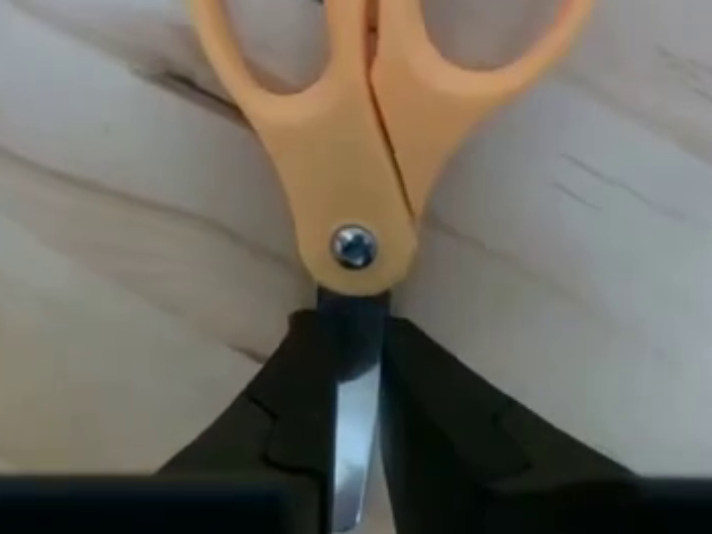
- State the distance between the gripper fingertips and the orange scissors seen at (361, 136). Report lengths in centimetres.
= 4.0
